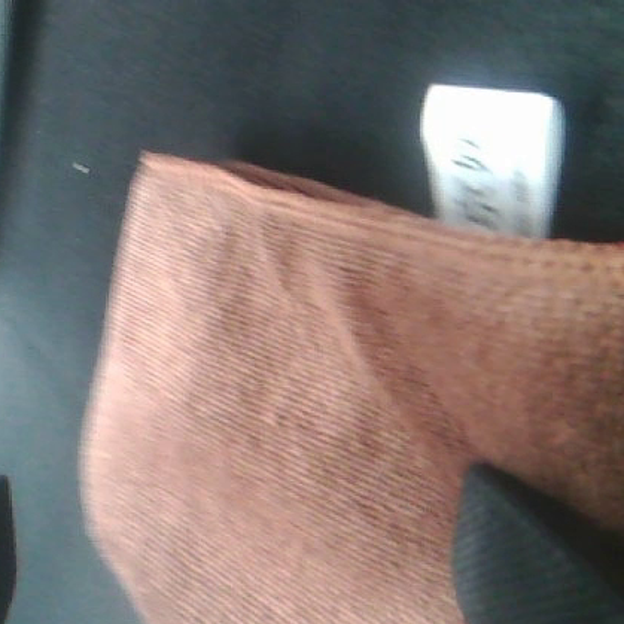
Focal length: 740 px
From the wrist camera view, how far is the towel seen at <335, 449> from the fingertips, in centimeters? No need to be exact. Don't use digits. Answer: Three centimetres
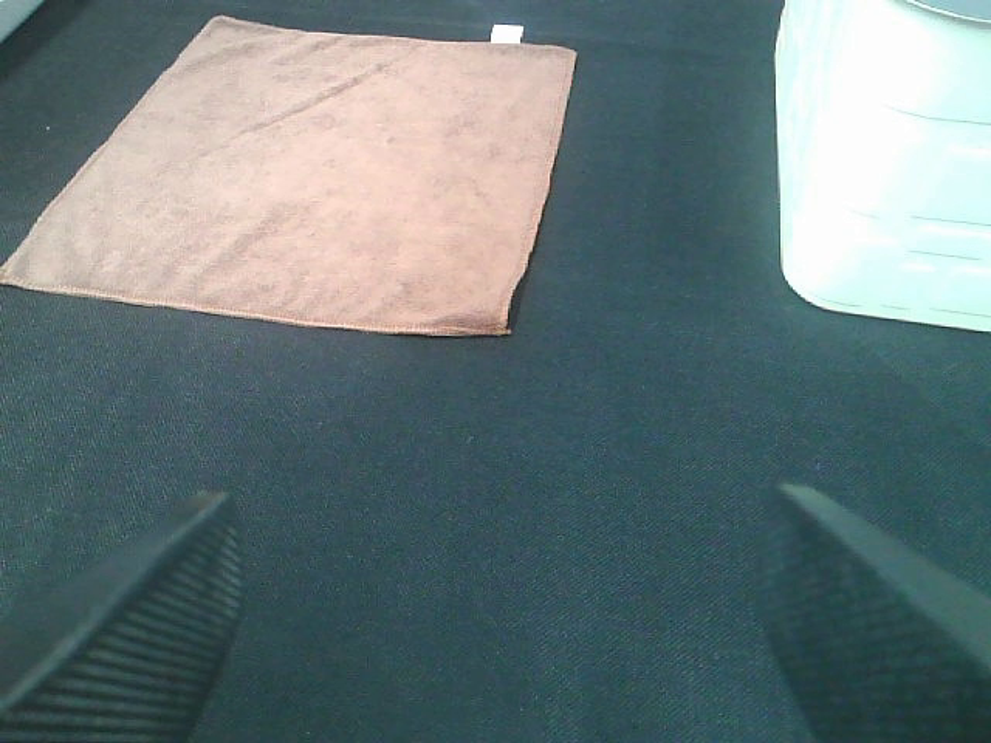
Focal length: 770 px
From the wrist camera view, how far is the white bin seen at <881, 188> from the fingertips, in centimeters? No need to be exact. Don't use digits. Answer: Thirty-five centimetres
